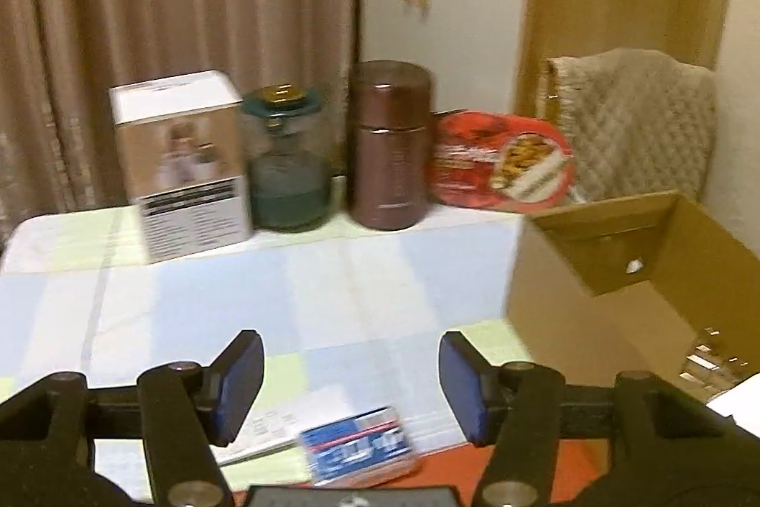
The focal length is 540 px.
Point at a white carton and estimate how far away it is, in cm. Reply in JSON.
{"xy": [185, 172], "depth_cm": 56.9}
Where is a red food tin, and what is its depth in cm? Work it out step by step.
Position in the image: (501, 162)
Edge pixels: (499, 211), (509, 114)
Size in pixels = sqrt((509 - 499)^2 + (211 - 114)^2) = 98 px
Real size ≈ 13.2 cm
Depth = focal length * real size / size in pixels = 540 * 13.2 / 98 = 72.7 cm
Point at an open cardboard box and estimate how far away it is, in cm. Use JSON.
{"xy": [684, 302], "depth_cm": 52.5}
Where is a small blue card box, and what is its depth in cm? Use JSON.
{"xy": [361, 442], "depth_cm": 38.3}
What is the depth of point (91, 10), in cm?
122.9
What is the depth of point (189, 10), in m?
1.32
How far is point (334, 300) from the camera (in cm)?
56.8
